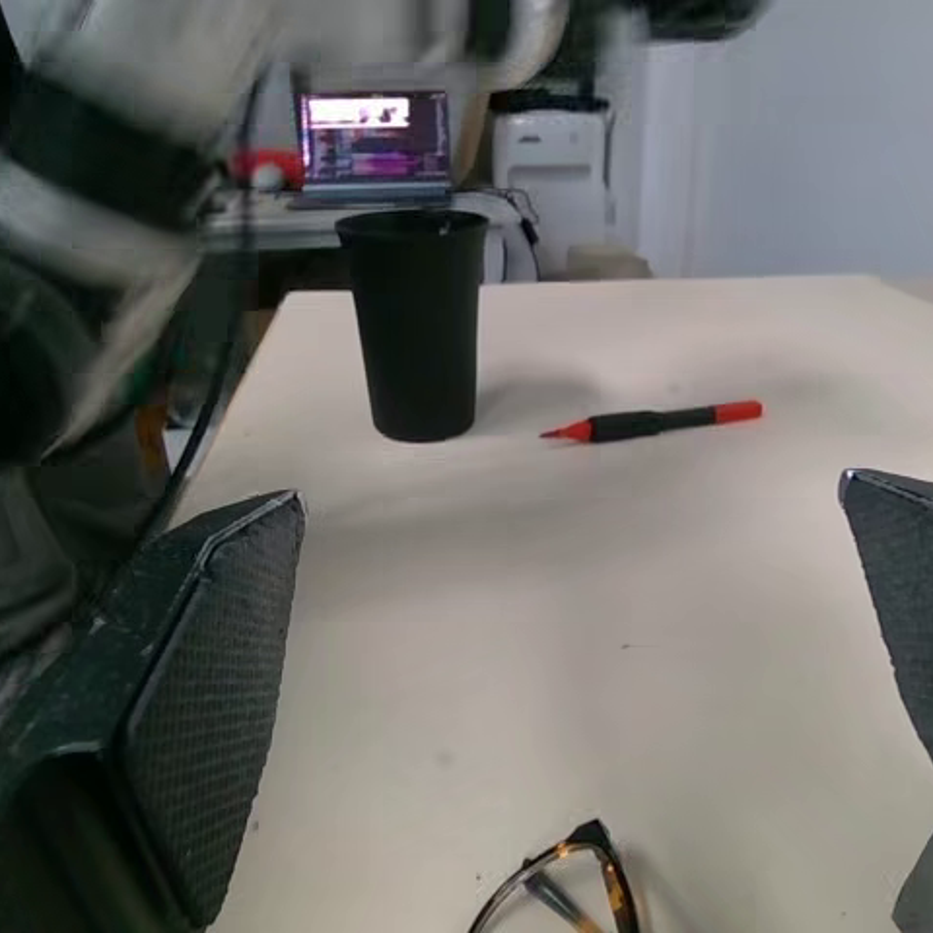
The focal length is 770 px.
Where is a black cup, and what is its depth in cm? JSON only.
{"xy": [436, 315], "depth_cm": 38.9}
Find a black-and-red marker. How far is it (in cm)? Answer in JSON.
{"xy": [626, 426], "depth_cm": 42.0}
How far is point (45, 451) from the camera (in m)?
0.263
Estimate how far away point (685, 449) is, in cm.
40.8
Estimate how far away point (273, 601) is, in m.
0.087
